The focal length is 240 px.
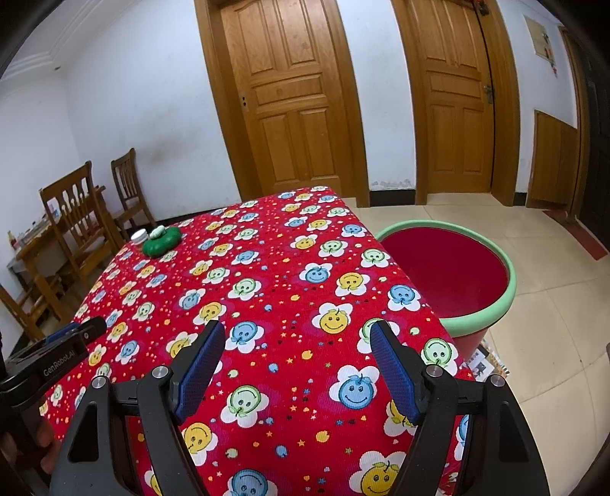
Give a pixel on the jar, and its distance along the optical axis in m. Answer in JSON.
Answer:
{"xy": [139, 235], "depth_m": 0.426}

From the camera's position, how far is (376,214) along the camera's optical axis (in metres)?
1.566

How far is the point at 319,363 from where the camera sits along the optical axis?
0.178 metres

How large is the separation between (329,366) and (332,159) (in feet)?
5.769

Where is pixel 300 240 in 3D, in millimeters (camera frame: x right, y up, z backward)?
(2, 30, -340)

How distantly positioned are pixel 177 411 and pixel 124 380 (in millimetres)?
213

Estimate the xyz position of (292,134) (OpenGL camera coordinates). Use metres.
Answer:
(-0.054, 0.971, -1.619)

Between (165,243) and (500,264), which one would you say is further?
(165,243)

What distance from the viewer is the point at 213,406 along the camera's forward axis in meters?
0.157

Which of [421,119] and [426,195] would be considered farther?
[426,195]

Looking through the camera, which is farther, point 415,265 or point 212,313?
point 415,265

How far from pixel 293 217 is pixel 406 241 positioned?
0.692ft

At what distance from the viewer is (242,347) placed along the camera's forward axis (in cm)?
20.6

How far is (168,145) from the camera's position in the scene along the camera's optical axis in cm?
156.6

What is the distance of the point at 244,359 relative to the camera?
0.193 m

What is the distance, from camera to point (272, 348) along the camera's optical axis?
0.654 feet

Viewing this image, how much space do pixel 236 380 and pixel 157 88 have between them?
2139mm

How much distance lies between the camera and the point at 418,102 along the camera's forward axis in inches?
44.73
